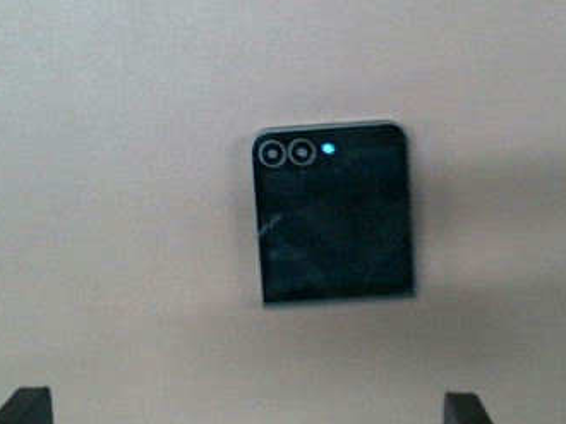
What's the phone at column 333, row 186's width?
around 7cm

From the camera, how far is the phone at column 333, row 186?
around 31cm

